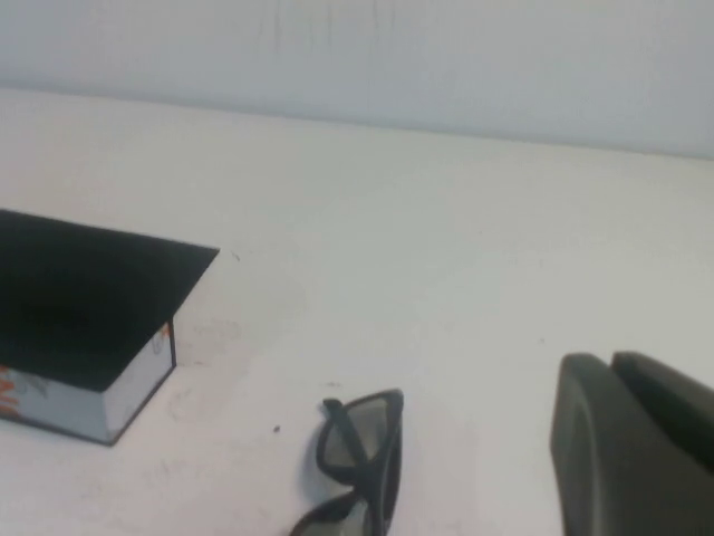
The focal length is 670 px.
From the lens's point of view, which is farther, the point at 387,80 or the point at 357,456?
the point at 387,80

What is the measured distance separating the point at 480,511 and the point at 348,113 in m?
0.517

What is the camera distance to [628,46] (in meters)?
0.665

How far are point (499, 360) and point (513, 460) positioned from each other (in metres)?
0.082

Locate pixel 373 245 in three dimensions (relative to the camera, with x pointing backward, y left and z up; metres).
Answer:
(-0.528, -0.020, 0.024)

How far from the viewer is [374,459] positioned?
0.310 m

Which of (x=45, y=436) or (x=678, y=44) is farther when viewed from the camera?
(x=678, y=44)

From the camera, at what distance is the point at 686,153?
0.720 metres

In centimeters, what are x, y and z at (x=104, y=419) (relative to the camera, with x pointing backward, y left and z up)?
(-32.9, 11.8, -7.0)

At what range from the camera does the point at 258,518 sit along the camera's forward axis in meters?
0.308

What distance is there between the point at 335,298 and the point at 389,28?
35.1 centimetres

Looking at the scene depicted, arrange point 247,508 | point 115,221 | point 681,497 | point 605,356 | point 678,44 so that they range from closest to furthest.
point 681,497, point 247,508, point 605,356, point 115,221, point 678,44

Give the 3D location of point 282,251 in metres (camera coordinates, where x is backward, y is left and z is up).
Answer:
(-0.510, 0.049, 0.018)

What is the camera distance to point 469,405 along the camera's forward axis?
1.250ft

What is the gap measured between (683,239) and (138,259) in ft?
1.448

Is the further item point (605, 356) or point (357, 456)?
point (605, 356)

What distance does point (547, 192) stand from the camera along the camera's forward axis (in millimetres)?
631

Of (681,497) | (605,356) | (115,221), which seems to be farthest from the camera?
(115,221)

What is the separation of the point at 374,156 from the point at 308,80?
126 mm

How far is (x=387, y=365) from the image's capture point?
406 mm

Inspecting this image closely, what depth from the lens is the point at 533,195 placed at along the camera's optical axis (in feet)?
2.049

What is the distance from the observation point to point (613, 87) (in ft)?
2.269
